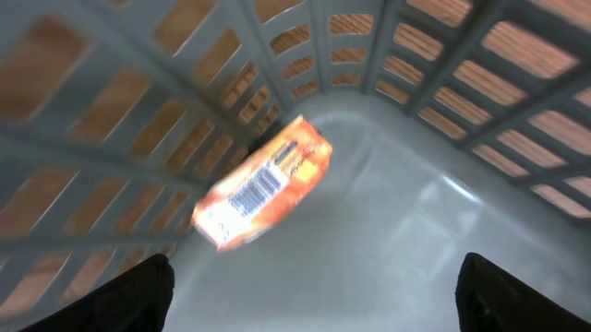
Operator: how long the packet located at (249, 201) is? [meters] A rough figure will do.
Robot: roughly 0.08 m
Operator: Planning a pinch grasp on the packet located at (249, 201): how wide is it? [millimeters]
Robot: roughly 34 mm
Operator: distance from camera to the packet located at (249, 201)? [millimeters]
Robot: roughly 149 mm
